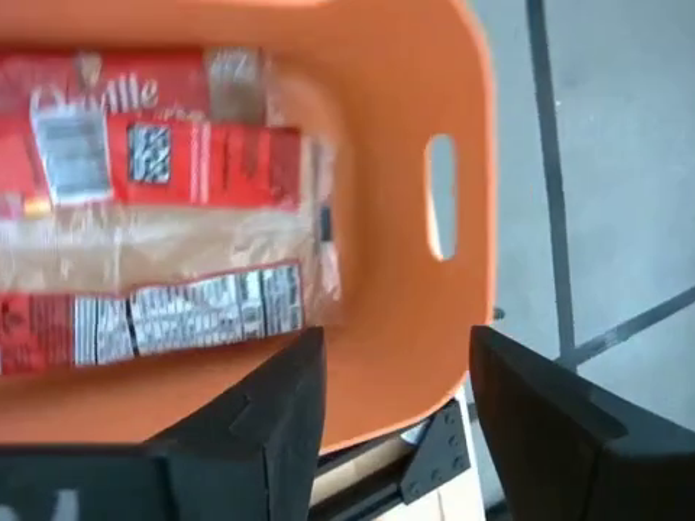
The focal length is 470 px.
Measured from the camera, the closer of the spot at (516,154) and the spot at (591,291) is the spot at (516,154).
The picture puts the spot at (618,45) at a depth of 169.9cm.
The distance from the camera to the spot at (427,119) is 23.0cm.
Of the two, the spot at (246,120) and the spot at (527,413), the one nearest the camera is the spot at (527,413).
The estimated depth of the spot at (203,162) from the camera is 22.9cm.
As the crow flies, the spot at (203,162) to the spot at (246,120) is 3.7cm.
